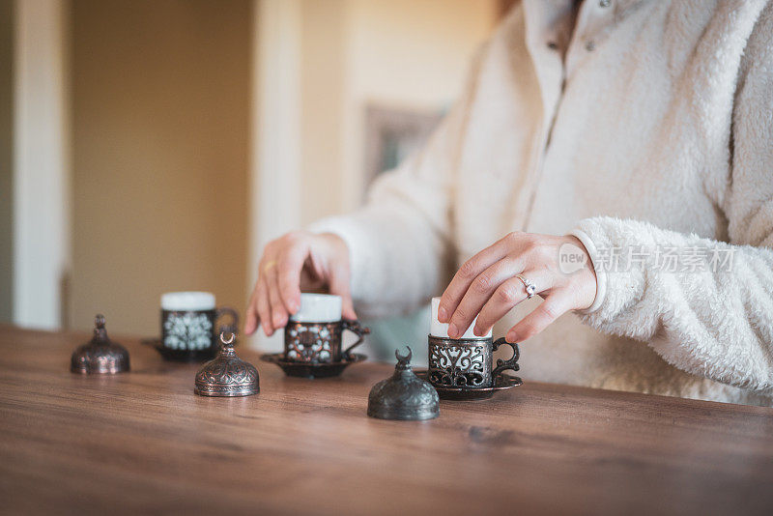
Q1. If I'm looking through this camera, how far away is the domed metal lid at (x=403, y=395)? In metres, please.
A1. 0.940m

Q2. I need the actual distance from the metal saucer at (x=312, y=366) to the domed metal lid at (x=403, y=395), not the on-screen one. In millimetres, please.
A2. 210mm

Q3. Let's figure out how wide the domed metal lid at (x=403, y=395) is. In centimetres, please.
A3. 6.5cm

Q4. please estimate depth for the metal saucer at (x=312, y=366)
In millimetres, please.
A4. 1128mm

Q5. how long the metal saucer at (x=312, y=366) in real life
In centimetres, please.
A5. 11.4cm

